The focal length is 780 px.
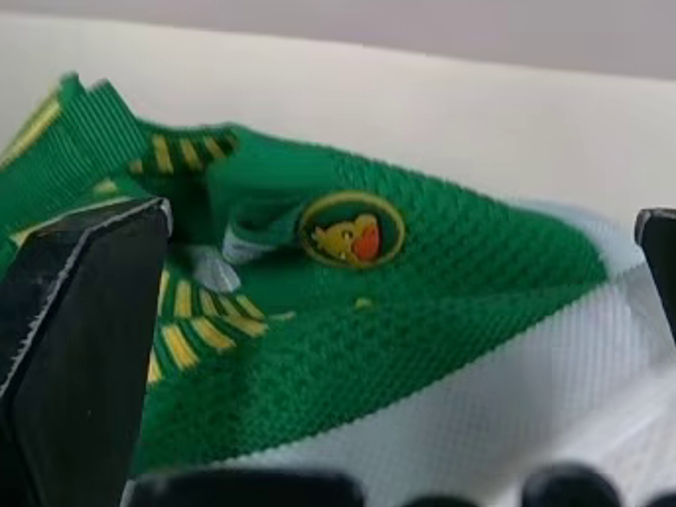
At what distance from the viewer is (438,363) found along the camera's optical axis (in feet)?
0.423

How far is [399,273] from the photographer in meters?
0.159

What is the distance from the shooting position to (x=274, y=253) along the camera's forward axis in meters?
0.166

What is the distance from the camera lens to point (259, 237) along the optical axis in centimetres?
16.4

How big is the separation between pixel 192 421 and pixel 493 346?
0.050 meters

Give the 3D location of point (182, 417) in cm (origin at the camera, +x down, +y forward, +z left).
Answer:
(2.6, 12.9, 2.5)

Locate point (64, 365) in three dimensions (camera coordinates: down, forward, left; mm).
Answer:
(10, 68, 24)

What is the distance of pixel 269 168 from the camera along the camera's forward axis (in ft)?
0.534

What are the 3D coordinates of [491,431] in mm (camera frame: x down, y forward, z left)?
(28, 126, -25)

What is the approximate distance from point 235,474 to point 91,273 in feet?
0.096

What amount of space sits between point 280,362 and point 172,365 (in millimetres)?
18

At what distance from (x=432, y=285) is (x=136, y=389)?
3.16 inches

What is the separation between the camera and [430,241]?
0.158 metres

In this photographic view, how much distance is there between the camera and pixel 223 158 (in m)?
0.162

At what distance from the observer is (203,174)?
16.2 centimetres

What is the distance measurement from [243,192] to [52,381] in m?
0.099

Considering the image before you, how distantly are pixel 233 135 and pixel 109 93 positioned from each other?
0.028 meters

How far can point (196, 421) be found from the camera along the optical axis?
5.06 inches
